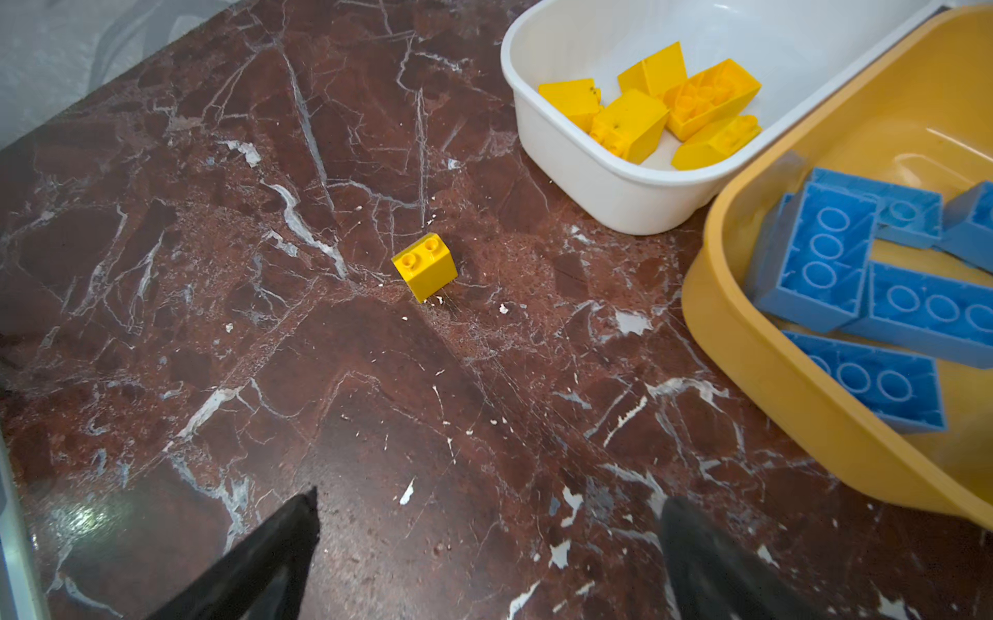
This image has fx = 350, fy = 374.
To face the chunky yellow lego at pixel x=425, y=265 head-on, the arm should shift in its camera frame up.
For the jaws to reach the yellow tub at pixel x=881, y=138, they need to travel 26.4 centimeters to the right, 7.9 centimeters up and 18.9 centimeters forward.
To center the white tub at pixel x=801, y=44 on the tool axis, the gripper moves 24.6 centimeters to the right and 13.8 centimeters up.
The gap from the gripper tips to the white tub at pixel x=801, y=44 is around 38.4 centimeters.
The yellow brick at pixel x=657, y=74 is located 28.7 centimeters from the end effector's fingertips.
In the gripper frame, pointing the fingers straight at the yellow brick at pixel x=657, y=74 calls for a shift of 12.7 centimeters to the right and 11.7 centimeters up.
